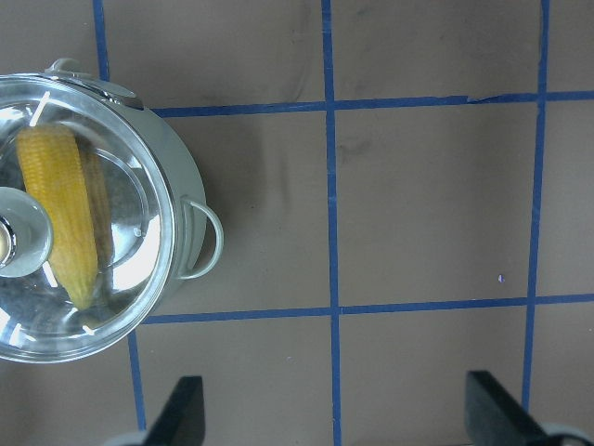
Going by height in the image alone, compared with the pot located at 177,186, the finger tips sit lower.
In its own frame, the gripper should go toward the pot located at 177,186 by 119 millimeters left and 70 millimeters up.
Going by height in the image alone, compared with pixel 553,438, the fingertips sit higher.
